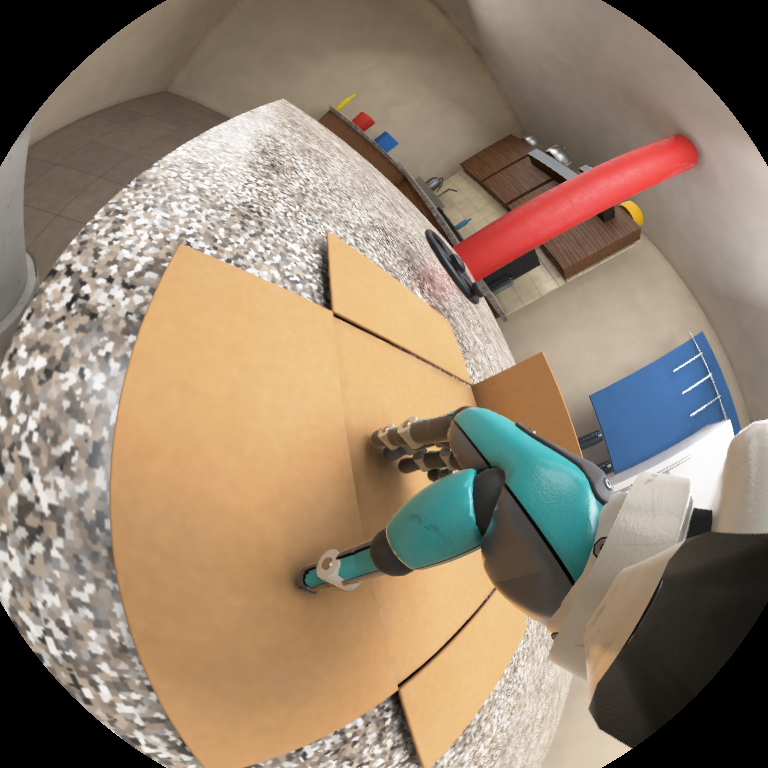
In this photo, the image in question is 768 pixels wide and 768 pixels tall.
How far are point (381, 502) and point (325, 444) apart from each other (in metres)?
0.044

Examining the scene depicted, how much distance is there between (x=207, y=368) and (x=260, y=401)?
0.98 inches

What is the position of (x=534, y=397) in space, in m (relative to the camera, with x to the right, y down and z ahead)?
(0.167, 0.015, 0.263)

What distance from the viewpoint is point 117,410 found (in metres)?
0.052

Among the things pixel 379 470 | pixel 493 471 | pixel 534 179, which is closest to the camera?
pixel 493 471

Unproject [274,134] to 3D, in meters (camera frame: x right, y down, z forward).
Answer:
(-0.161, -0.366, 0.243)

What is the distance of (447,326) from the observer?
1.124 ft

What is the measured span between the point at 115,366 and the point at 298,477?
84 millimetres

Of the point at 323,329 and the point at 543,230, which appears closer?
the point at 323,329

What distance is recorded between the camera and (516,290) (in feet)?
7.276

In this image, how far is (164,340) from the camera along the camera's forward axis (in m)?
0.072

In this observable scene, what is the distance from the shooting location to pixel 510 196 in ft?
7.252

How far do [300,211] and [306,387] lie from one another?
0.615 ft

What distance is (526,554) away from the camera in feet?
0.117

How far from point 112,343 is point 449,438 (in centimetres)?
12.6

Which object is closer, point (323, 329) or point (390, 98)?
point (323, 329)

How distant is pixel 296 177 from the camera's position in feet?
0.752

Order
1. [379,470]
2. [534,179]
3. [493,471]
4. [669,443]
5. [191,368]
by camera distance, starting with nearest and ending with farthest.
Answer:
[493,471]
[191,368]
[379,470]
[669,443]
[534,179]

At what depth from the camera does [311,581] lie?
0.068 m

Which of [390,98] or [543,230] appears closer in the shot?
[543,230]

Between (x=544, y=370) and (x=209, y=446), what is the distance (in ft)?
0.999

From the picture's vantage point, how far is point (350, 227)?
10.74 inches

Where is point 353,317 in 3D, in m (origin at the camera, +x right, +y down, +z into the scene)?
(-0.020, -0.045, 0.174)
